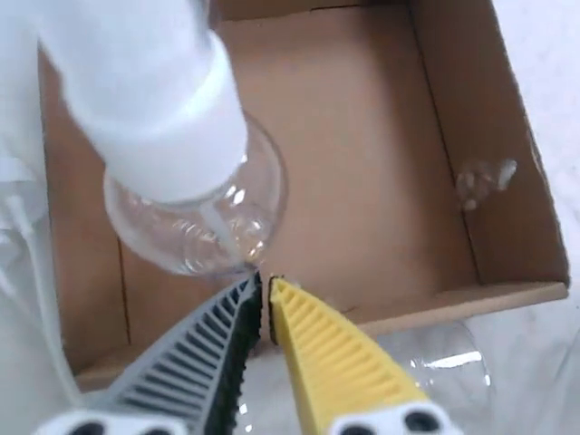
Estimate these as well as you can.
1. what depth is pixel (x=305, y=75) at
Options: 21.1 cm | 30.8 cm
21.1 cm
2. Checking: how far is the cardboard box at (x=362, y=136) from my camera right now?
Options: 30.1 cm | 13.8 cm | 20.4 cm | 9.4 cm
20.4 cm
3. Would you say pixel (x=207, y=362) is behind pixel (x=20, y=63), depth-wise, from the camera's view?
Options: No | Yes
No
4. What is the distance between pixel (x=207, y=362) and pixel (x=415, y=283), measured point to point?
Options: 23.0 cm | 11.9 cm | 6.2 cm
11.9 cm
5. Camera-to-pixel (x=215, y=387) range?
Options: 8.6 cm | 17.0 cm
8.6 cm
